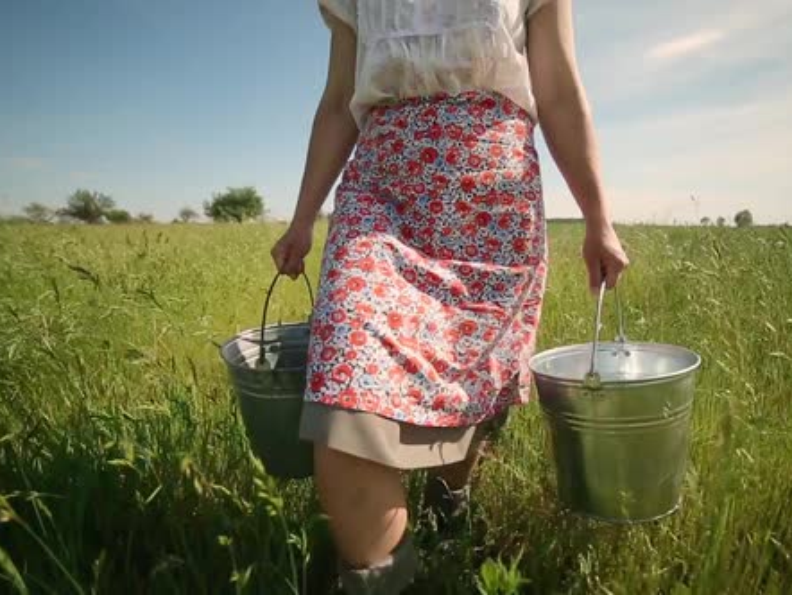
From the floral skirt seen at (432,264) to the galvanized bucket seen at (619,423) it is 40 cm.
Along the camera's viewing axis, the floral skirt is 114 cm out.
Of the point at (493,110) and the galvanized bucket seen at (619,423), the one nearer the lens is the galvanized bucket seen at (619,423).
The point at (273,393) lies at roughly 116 cm from the camera.
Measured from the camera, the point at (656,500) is 111 cm away.
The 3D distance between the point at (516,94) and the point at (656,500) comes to 77 cm.
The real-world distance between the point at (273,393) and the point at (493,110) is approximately 65 cm.
